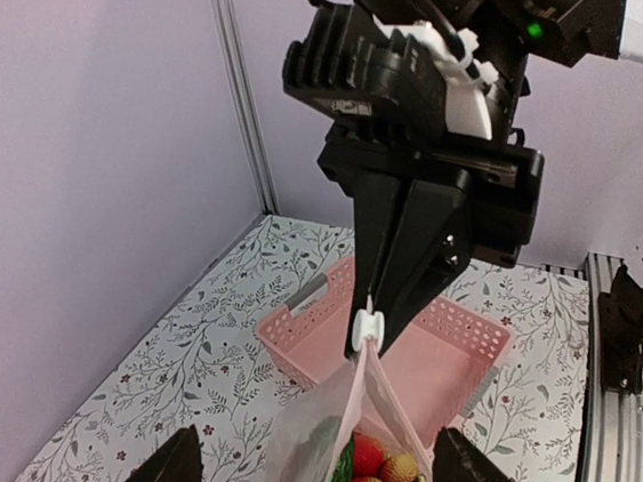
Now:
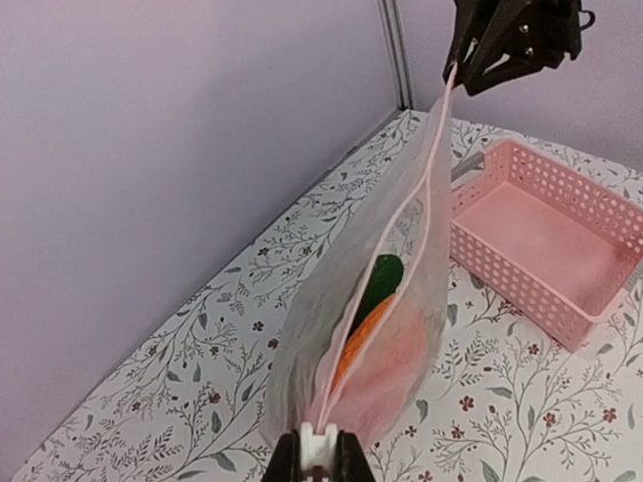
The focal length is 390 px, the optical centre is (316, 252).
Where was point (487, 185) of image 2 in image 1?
[335, 302]
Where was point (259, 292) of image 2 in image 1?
[122, 421]
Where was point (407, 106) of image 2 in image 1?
[270, 210]
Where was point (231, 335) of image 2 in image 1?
[98, 463]
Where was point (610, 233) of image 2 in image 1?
[462, 342]
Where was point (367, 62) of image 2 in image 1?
[224, 173]
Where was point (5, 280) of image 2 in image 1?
out of view
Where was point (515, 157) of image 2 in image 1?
hidden
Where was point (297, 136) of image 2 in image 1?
[152, 260]
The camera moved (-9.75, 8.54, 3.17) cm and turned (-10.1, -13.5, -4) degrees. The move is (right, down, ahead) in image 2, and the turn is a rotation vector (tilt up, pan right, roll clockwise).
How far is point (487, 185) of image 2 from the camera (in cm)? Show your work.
In image 1: (335, 302)
Lens distortion: too large to triangulate
Depth ≈ 57.5 cm
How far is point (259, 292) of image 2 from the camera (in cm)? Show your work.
In image 1: (122, 421)
Lens distortion: too large to triangulate
Depth ≈ 57.3 cm
